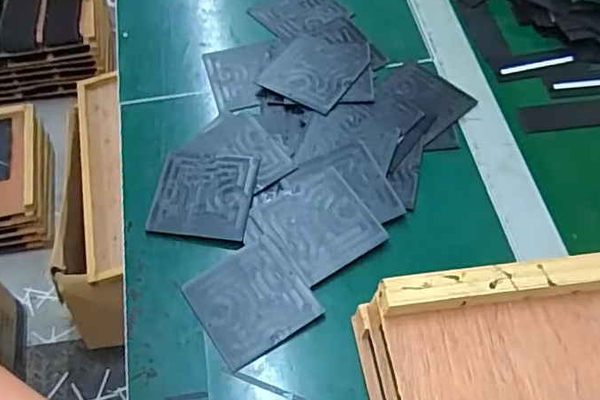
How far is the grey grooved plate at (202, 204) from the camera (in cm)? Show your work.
Edges: (155, 190), (252, 202)
True span ≈ 8.0 cm
Span in pixels = √((252 − 155)² + (202 − 190)²) = 98 px
Focal length ≈ 550 px
Distance = focal length × true span ÷ span in pixels = 550 × 8.0 ÷ 98 = 44.9 cm
